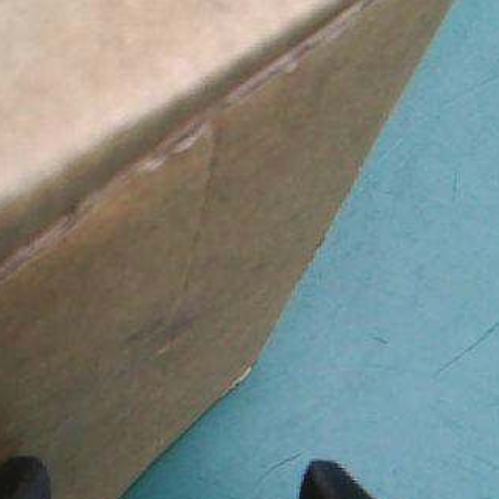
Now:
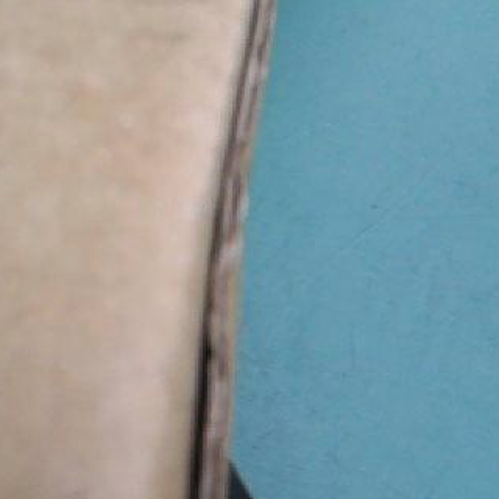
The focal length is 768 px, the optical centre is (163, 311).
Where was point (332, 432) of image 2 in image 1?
[421, 254]
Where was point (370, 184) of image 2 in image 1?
out of view
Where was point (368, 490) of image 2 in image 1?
[445, 307]
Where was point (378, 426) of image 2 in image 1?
[465, 255]
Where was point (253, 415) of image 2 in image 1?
[351, 227]
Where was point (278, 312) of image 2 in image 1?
[391, 142]
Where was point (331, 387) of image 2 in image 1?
[428, 215]
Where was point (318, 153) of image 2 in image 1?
[457, 3]
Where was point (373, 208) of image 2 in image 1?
out of view
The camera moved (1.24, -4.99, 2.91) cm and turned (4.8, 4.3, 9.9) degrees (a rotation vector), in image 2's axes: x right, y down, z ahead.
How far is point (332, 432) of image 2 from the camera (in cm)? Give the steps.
In image 1: (421, 254)
Lens distortion: small
With the camera's turn undone = (421, 254) rotated by (-4.8, -4.3, -9.9) degrees = (350, 281)
Disparity in y = 281 − 432 = -151 px
Pixels from centre = 281 − 311 = -30 px
Depth = (focal length × move down − pixels from centre × move ahead) ÷ disparity = (768 × (-4.99) − (-30) × 2.91) ÷ (-151) = (-3832.32 − (-87.3)) ÷ (-151) = -3745.02 ÷ (-151) = 24.8 cm
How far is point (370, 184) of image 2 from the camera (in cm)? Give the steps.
In image 1: out of view, so can't triangulate
Depth ≈ 28.2 cm
